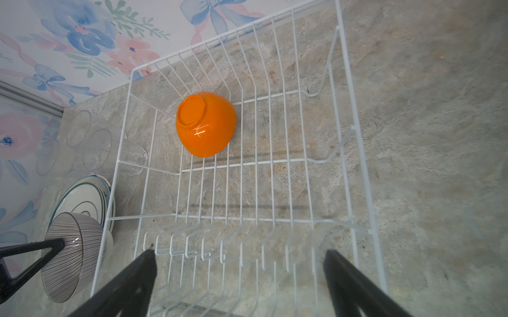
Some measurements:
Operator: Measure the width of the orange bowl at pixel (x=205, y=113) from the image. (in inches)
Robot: 3.9 inches
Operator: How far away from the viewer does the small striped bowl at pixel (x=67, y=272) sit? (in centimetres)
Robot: 29.2 centimetres
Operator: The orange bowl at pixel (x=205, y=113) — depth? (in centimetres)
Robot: 28.2 centimetres
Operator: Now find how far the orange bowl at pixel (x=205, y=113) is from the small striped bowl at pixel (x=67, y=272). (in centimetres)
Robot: 33.3 centimetres
